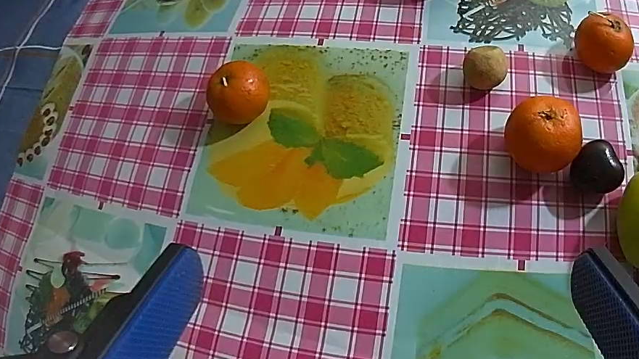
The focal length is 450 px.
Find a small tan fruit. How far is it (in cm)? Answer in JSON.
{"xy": [486, 65], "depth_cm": 23.3}
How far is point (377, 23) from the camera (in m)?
0.279
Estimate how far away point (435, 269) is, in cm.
20.5
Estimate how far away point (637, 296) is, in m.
0.078
